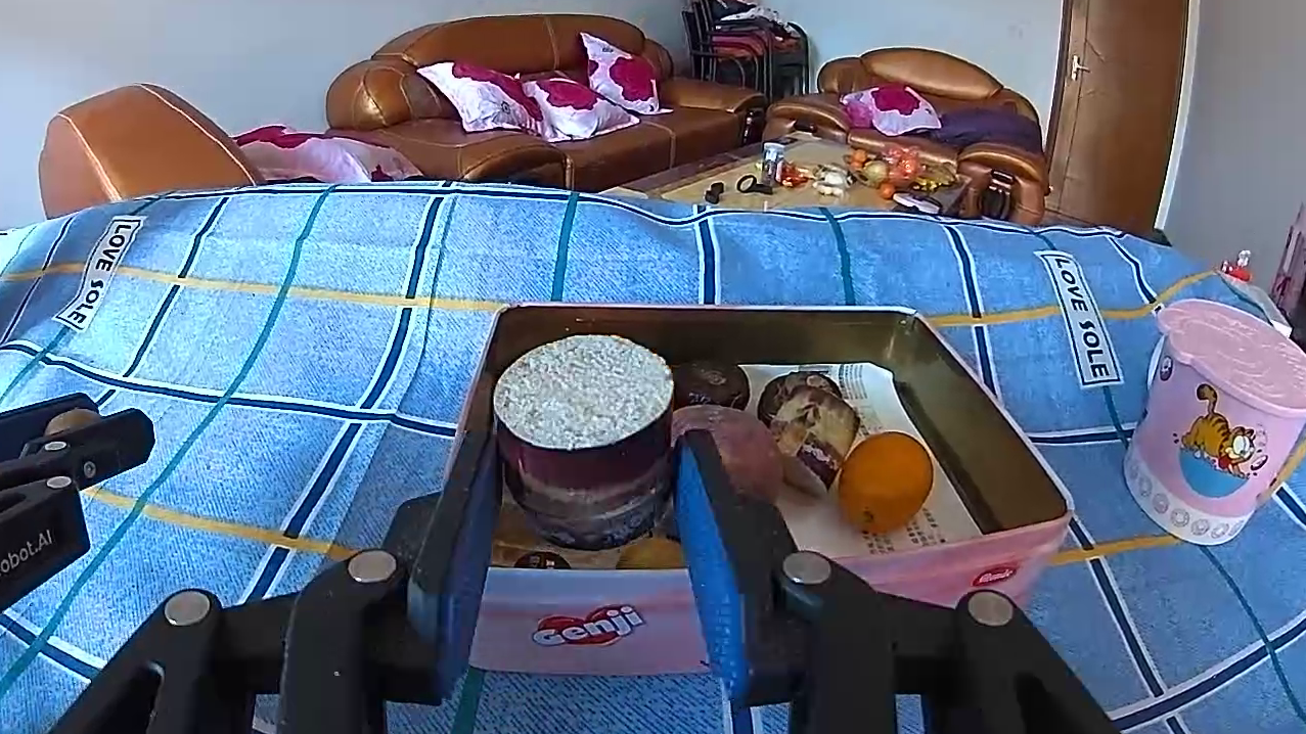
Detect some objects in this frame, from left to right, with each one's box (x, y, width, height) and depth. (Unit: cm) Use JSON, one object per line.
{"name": "brown leather sofa", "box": [39, 84, 224, 134], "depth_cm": 91.3}
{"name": "pink floral pillow", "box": [234, 125, 186, 58], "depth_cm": 132.3}
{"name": "brown leather sofa", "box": [326, 14, 438, 176], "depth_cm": 223.0}
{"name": "pink floral pillow", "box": [418, 61, 127, 75], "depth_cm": 217.1}
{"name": "pink metal box", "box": [459, 305, 611, 370], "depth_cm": 14.7}
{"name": "pink floral pillow", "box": [524, 77, 114, 65], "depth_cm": 242.3}
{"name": "pink floral pillow", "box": [581, 33, 85, 81], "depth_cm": 293.7}
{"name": "brown leather sofa", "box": [764, 47, 284, 178], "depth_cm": 244.9}
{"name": "orange fruit", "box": [837, 431, 97, 103], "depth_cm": 19.6}
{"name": "pink floral pillow", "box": [841, 85, 100, 52], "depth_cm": 288.2}

